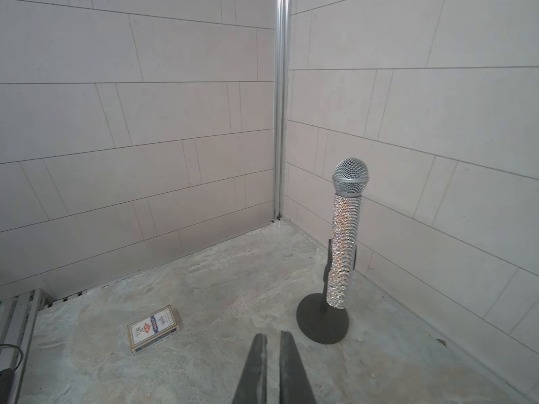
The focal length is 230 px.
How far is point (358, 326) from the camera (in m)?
0.496
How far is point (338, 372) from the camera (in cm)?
41.9
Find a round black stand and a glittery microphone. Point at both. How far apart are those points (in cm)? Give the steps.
Round black stand: pixel (322, 322), depth: about 48.7 cm
Glittery microphone: pixel (352, 173), depth: about 30.9 cm
Offset in the image plane: about 26.9 cm
Depth offset = 48.7 - 30.9 = 17.8 cm
Straight-line distance = sqrt(offset in the image plane^2 + depth offset^2) = sqrt(26.9^2 + 17.8^2) = 32.3 cm
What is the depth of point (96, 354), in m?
0.451
